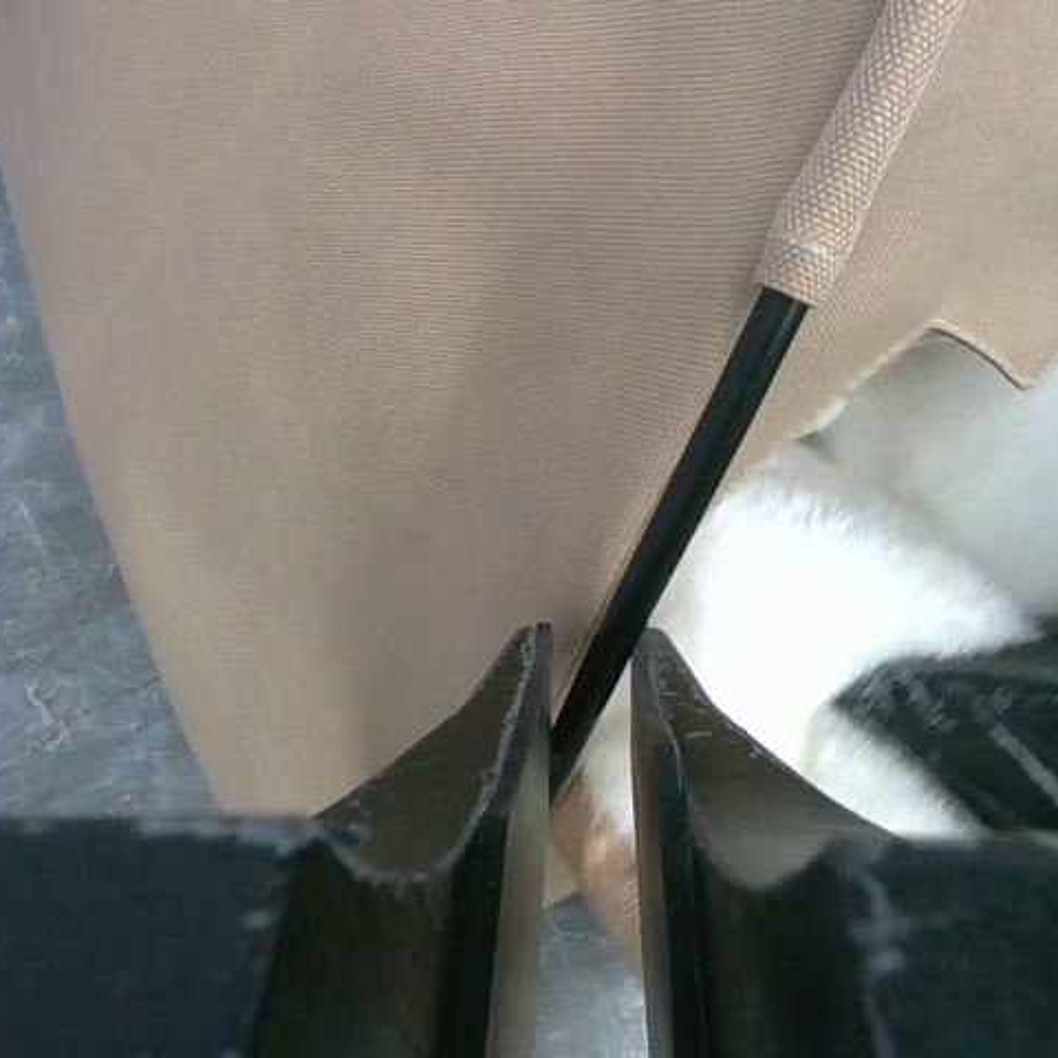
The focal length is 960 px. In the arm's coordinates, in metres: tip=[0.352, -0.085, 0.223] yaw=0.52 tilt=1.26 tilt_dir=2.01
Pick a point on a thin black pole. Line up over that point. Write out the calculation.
Thin black pole: pixel (765, 336)
Going straight down, the gripper lands at: (592, 650)
Gap right in the image ≈ 0.007 m
Gap up in the image ≈ 0.022 m
Image right, in the arm's axes = (cos(yaw), sin(yaw)) = (cos(0.52), sin(0.52)) = (0.868, 0.497)
Image up, in the arm's axes = (-sin(yaw), cos(yaw)) = (-0.497, 0.868)
Move = gap right × image right + gap up × image up = 0.007 × (0.868, 0.497) + 0.022 × (-0.497, 0.868) = (-0.005, 0.023) m
New position = tip + move = (0.352, -0.085) + (-0.005, 0.023) = (0.347, -0.062) m
Distance to move = √((-0.005)² + 0.023²) = 0.024 m
Lined up already (within 0.02 m)? 0.024 ≥ 0.02, so no
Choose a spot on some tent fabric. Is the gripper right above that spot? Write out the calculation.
Tent fabric: pixel (397, 219)
Going straight down, the gripper lands at: (592, 650)
Gap right in the image ≈ -0.035 m
Gap up in the image ≈ 0.058 m
Image right, in the arm's axes = (cos(yaw), sin(yaw)) = (cos(0.52), sin(0.52)) = (0.868, 0.497)
Image up, in the arm's axes = (-sin(yaw), cos(yaw)) = (-0.497, 0.868)
Move = gap right × image right + gap up × image up = -0.035 × (0.868, 0.497) + 0.058 × (-0.497, 0.868) = (-0.059, 0.033) m
New position = tip + move = (0.352, -0.085) + (-0.059, 0.033) = (0.293, -0.052) m
Distance to move = √((-0.059)² + 0.033²) = 0.068 m
Lined up (within 0.02 m)? 0.068 ≥ 0.02, so no
